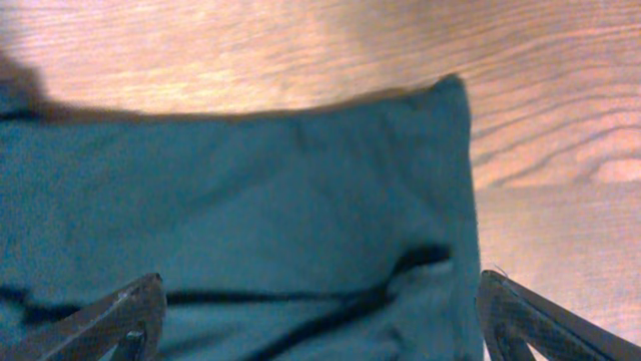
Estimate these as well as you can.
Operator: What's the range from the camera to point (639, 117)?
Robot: 0.258m
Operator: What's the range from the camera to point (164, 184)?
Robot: 0.306m
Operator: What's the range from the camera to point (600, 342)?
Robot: 0.060m
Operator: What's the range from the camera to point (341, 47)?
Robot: 0.280m
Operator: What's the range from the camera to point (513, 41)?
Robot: 0.264m
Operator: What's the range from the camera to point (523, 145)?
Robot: 0.269m
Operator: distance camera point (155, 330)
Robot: 0.091m
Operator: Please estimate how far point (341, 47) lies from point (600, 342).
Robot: 0.265m
